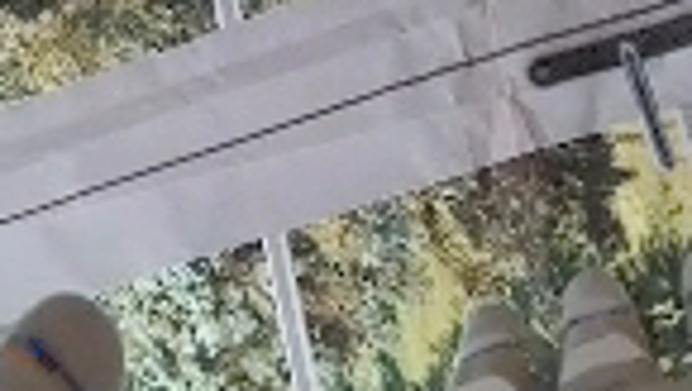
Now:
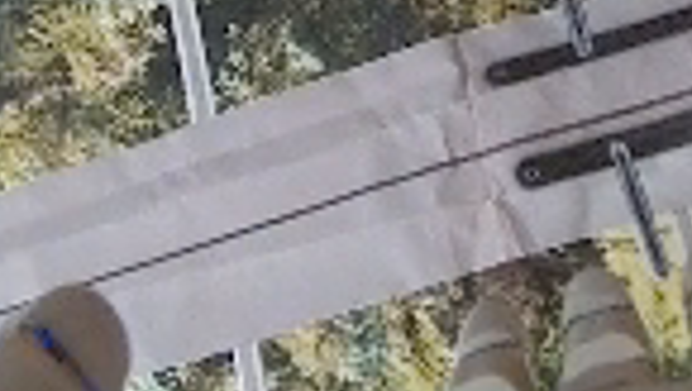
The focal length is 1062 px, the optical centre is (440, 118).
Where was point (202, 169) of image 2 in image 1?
[230, 72]
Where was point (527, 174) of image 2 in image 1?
[539, 72]
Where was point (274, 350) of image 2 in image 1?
[302, 240]
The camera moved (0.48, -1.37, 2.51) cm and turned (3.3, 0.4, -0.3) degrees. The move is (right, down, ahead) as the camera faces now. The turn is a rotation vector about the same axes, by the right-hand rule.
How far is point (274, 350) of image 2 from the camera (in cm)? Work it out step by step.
Same point in image 1: (302, 240)
Lens distortion: small, but non-square pixels can throw off triangulation
Depth: about 46.5 cm
